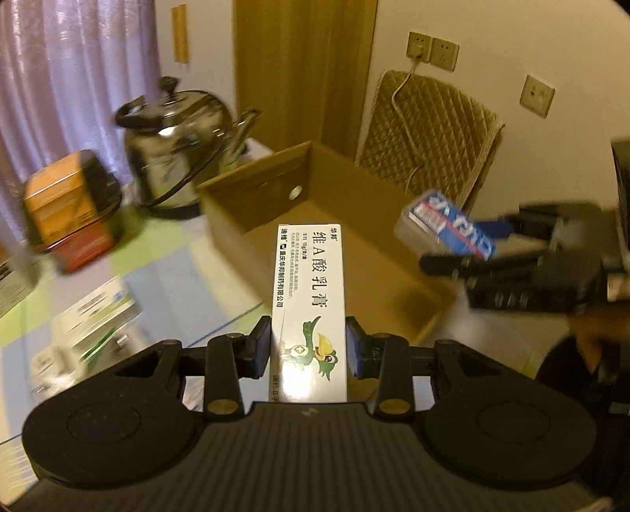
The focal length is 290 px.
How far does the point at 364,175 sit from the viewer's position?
1.399 ft

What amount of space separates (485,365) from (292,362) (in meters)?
0.09

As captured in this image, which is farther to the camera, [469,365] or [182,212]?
[182,212]

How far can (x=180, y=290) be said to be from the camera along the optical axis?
1.352 feet

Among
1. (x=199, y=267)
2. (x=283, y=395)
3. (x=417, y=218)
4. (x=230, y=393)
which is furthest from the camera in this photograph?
(x=199, y=267)

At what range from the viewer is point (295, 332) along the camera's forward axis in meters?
0.14

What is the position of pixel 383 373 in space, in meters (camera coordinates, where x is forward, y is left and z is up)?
(0.076, -0.021, -0.034)

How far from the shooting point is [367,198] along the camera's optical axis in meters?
0.45

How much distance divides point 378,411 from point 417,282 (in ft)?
1.37

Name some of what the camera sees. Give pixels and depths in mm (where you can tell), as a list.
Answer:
- steel kettle (176, 130)
- open cardboard box (252, 185): 440 mm
- white ointment box (309, 299): 150 mm

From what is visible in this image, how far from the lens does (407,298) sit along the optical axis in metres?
0.43

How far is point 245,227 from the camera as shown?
0.49 m

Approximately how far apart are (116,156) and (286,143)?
100.1cm

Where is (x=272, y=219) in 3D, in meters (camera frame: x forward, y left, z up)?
(0.523, 0.067, 0.057)

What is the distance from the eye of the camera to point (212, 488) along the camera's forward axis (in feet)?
0.12

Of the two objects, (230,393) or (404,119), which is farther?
(404,119)

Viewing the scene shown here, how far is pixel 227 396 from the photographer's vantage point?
6.5 centimetres

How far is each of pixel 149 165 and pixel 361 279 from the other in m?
0.40
